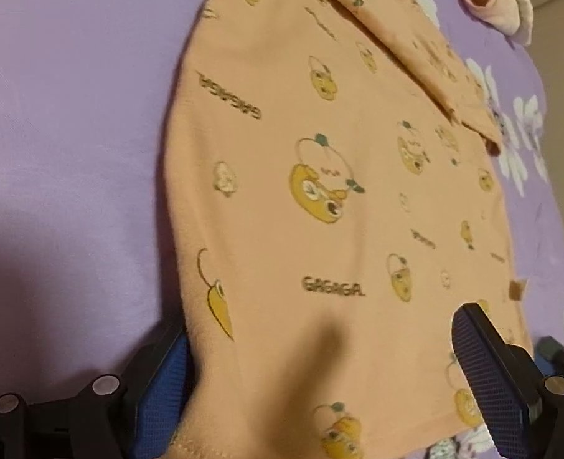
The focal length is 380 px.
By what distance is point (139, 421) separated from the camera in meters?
0.071

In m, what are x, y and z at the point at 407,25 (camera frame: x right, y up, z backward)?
(0.121, 0.204, -0.332)

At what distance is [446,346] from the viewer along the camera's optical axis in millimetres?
202

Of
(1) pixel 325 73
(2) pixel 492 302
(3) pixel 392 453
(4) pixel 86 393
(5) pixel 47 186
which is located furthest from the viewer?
(2) pixel 492 302

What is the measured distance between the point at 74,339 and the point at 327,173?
0.425 ft

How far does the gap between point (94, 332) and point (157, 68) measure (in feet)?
0.320

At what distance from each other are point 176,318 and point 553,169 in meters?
1.417

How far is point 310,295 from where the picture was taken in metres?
0.147

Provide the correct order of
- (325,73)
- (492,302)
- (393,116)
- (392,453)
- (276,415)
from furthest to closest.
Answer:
(492,302) > (393,116) > (325,73) > (392,453) > (276,415)

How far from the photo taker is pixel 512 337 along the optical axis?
290mm

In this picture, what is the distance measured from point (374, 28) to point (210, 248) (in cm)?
24.5

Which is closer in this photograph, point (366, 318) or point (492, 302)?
point (366, 318)

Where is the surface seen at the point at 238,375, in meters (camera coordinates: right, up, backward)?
(-0.014, -0.044, -0.110)

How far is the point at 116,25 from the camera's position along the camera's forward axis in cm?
12.5

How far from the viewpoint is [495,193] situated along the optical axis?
353 mm

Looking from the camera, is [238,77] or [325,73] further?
[325,73]

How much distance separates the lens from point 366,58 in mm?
256

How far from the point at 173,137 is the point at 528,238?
1.597 ft

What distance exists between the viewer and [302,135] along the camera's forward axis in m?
0.173

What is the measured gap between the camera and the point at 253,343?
12.2 centimetres

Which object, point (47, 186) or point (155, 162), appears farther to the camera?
point (155, 162)

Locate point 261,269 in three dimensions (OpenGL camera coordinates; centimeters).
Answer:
(-0.7, -1.4, -13.4)

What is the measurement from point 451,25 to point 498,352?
0.590m
